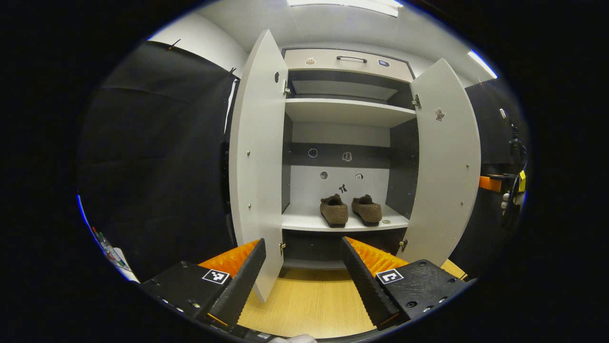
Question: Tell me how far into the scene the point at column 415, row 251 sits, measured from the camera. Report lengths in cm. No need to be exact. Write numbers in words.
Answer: Thirty-four centimetres

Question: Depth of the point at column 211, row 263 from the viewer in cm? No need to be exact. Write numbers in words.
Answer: Eight centimetres

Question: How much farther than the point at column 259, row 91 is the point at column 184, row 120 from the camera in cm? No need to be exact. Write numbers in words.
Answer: Thirty-seven centimetres

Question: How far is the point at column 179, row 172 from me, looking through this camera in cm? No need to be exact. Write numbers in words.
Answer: Sixty-five centimetres

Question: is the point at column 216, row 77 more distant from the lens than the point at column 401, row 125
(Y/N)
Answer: Y

